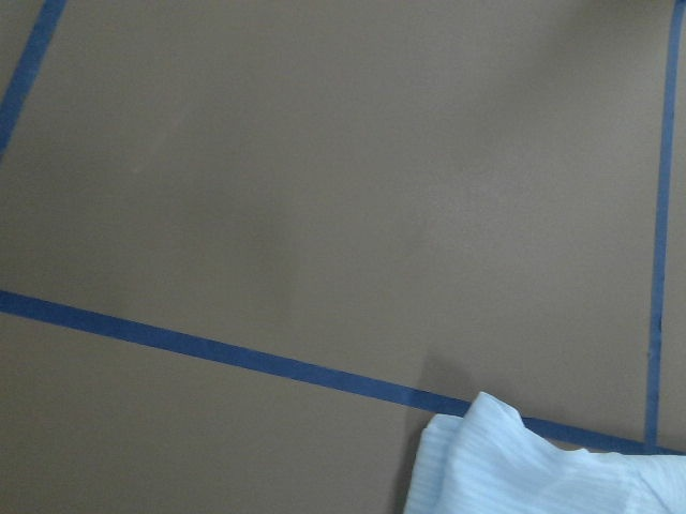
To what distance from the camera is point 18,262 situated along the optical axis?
0.782ft

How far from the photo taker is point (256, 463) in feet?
0.813

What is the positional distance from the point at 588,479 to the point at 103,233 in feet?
0.945

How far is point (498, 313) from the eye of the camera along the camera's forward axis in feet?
0.962

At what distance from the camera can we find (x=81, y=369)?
237mm

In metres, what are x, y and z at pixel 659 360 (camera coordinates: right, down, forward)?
(0.203, 0.065, 0.319)

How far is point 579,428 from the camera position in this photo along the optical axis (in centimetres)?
29.6

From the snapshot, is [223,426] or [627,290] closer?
[223,426]

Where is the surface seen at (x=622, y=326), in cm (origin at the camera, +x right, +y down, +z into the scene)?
(17.7, 4.2, 31.6)

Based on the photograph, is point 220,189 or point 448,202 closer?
point 220,189

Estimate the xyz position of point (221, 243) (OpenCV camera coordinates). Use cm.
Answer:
(-6.5, -0.9, 26.4)

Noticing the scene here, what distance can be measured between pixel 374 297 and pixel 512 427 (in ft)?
0.327

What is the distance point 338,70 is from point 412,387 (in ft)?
0.625

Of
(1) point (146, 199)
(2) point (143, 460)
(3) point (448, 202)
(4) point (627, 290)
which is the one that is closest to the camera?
(2) point (143, 460)

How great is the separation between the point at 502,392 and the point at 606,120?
0.205 metres

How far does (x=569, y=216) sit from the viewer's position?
0.321 metres

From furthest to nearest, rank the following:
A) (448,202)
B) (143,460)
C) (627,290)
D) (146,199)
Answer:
1. (627,290)
2. (448,202)
3. (146,199)
4. (143,460)

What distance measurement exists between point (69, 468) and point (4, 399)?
4.3cm

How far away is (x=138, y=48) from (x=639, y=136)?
0.331 m

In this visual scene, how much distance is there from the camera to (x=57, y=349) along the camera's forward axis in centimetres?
23.6

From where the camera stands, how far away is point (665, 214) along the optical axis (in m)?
0.343

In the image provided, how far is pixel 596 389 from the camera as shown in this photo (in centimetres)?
30.3

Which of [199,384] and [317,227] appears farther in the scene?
[317,227]
